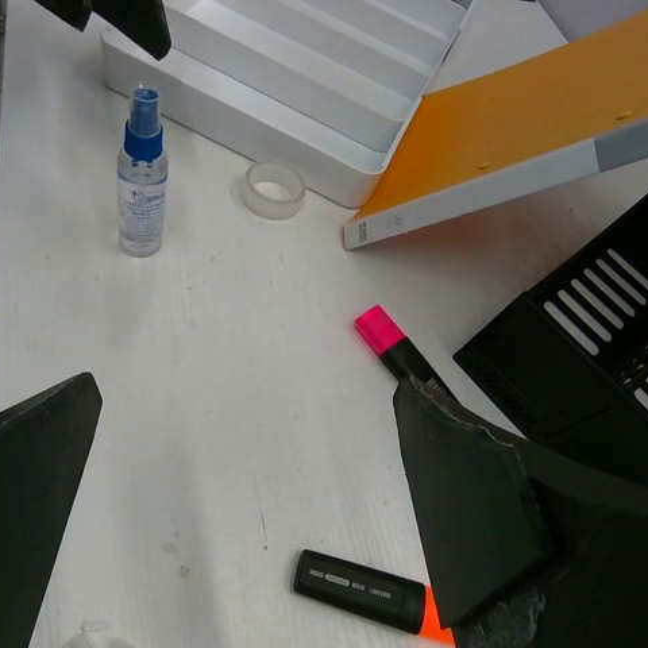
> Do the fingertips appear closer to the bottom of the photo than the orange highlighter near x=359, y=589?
No.
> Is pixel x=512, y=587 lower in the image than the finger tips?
Yes.
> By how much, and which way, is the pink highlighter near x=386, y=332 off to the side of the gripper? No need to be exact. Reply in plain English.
The lateral offset of the pink highlighter near x=386, y=332 from the gripper fingertips is 9 cm right.
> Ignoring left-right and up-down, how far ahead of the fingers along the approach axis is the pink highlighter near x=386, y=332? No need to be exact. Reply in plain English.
The forward offset of the pink highlighter near x=386, y=332 from the gripper's fingertips along the gripper's axis is 16 cm.
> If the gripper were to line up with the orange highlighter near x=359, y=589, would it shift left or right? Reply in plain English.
To grasp the orange highlighter near x=359, y=589, the jaws have to slide right.
